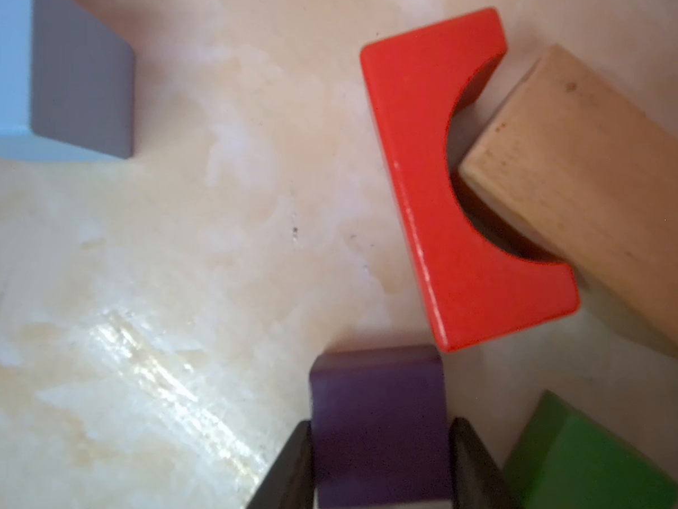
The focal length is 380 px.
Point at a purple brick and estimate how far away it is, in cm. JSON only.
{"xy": [382, 458], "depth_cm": 8.3}
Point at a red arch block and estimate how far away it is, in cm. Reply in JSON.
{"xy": [490, 294], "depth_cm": 7.2}
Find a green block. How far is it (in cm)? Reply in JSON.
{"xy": [596, 496], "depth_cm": 8.4}
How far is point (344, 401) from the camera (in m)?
0.083
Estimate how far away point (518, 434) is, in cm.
9.9
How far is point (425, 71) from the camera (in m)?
0.075
